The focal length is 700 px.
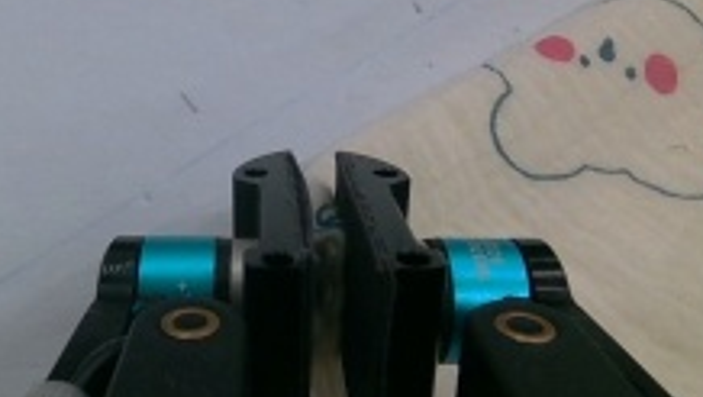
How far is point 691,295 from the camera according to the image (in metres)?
0.136

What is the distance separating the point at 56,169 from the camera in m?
0.127

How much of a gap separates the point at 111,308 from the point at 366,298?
1.19 inches

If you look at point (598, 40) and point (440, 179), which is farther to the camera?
point (598, 40)

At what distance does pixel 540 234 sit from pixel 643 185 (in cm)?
3.1

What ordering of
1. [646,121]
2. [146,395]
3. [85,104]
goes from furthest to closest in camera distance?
[646,121] > [85,104] > [146,395]

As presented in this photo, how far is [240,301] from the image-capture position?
80 millimetres

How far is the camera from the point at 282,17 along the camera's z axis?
0.162 m

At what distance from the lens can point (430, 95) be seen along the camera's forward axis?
0.520 ft

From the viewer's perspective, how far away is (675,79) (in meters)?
0.174

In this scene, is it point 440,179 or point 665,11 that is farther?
point 665,11

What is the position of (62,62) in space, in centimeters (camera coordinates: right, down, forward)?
(-6.1, -2.8, 13.9)

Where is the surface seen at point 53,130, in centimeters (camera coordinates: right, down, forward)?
(-5.9, -1.3, 13.1)

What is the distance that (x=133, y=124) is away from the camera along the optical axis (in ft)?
0.450

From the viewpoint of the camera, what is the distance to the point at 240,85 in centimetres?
14.9

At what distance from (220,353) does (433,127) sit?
3.63 inches

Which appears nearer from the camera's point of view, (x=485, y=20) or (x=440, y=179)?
(x=440, y=179)

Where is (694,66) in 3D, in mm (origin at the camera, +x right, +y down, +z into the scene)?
(79, -31, 177)

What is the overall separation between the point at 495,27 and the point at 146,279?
0.418 feet

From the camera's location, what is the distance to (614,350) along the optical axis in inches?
3.10

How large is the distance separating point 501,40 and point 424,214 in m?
0.068

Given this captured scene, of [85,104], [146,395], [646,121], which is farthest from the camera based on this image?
[646,121]

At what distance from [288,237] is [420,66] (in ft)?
0.309
